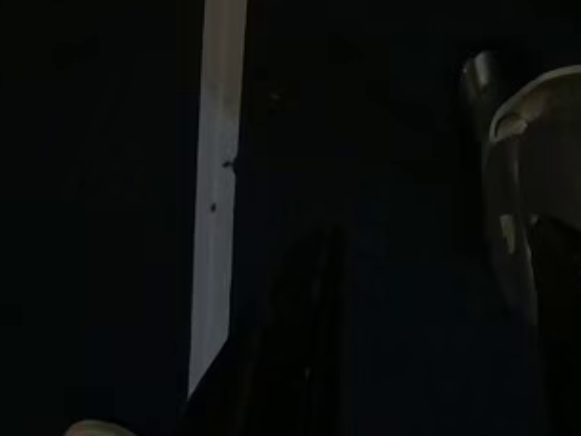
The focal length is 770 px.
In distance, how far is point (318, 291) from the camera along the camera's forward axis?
89mm

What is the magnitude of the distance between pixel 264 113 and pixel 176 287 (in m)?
0.165

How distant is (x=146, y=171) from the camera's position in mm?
641

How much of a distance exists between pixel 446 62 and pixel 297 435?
1.846 feet

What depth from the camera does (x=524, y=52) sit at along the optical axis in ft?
1.942

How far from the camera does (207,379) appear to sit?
0.260ft

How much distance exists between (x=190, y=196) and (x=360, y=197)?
139mm

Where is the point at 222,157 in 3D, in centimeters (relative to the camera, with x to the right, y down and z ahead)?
(-5.4, -5.0, 63.4)

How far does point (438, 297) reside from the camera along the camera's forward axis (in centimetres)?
64.4

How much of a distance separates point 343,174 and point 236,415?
56.2cm

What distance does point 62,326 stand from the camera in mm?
678

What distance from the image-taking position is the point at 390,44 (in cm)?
60.2

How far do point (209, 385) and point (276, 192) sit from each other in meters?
0.561

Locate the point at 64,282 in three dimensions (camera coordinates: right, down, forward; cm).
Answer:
(-18.6, 5.2, 66.9)

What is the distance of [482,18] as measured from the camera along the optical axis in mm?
590

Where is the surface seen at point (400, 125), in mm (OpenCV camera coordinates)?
(90, -76, 618)

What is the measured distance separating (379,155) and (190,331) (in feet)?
0.721

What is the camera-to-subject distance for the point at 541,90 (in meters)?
0.267
